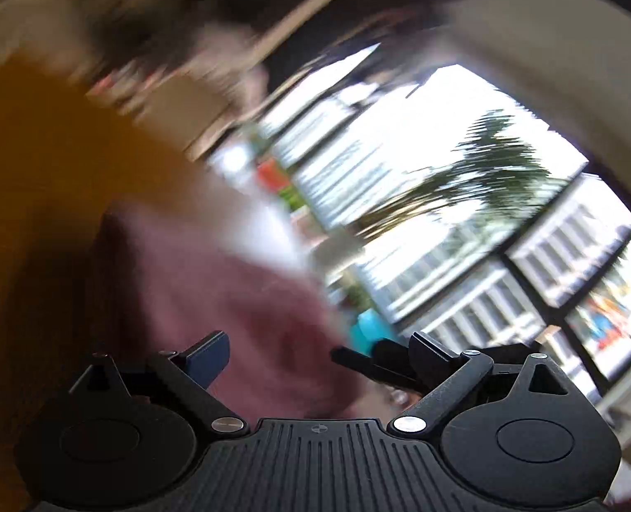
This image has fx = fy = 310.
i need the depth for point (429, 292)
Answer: 210.7 cm
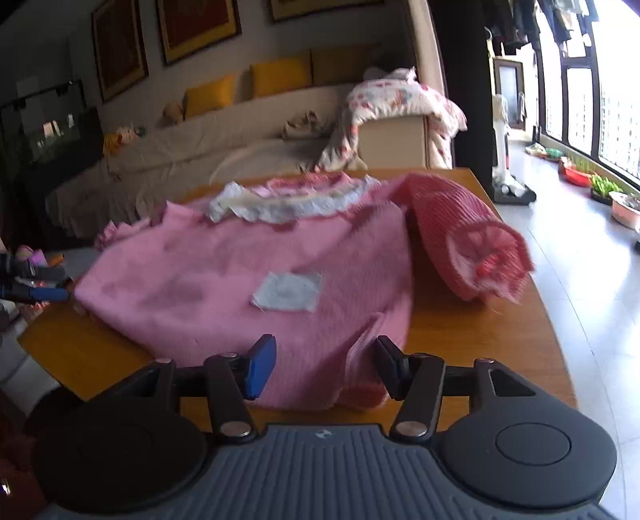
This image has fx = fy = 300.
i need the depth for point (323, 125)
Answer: 134.6 cm
